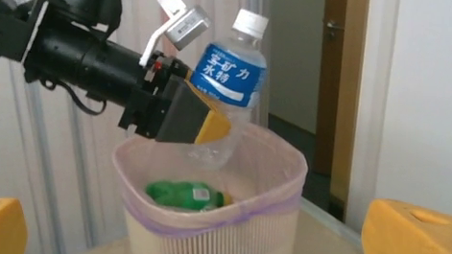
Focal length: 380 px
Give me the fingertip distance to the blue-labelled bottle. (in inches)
10.6 in.
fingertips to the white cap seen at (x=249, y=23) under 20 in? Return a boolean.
True
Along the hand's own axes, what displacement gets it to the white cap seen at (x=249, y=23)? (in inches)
Right: 2.0 in, down: 1.7 in and forward: 11.1 in.
